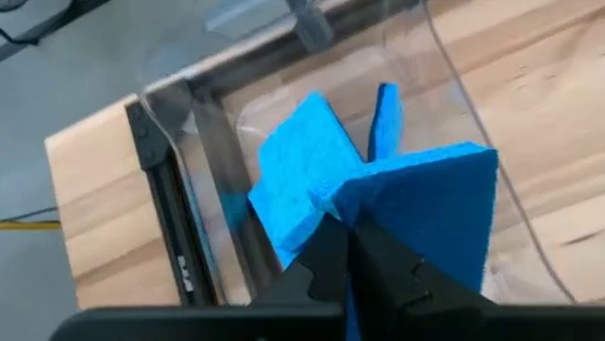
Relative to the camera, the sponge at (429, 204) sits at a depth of 11.4 centimeters.
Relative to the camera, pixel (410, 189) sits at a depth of 11.0 centimeters.
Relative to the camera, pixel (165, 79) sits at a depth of 30.1 centimeters.
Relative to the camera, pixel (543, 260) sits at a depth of 24.7 centimeters.
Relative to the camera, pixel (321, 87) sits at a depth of 30.4 centimeters.
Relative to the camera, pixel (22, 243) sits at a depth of 141.7 centimeters.
